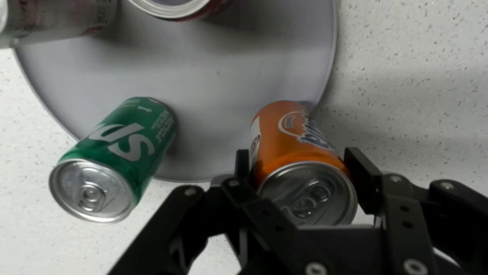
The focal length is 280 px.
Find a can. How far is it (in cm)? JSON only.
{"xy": [102, 173], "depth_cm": 17.2}
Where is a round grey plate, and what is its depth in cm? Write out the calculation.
Location: (219, 65)
Opposite edges: (35, 91), (323, 90)
Size in pixels = sqrt((323 - 35)^2 + (91 - 90)^2) = 288 px
Real size: about 25.3 cm
Distance = focal length * real size / size in pixels = 280 * 25.3 / 288 = 24.6 cm
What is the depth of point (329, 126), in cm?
27.0
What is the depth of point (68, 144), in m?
0.288
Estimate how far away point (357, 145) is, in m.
0.278
